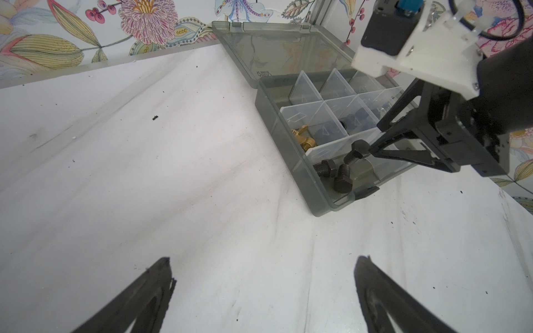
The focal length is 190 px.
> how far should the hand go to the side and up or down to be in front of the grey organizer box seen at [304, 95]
Right by 2.5 inches / up by 1.7 inches
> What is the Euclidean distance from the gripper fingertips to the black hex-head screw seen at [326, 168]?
7.6 inches
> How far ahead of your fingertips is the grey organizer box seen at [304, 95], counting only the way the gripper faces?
9.8 inches
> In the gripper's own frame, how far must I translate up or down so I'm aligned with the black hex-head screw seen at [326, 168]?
Down by 1.5 inches
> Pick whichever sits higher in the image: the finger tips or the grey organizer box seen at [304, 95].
The grey organizer box seen at [304, 95]
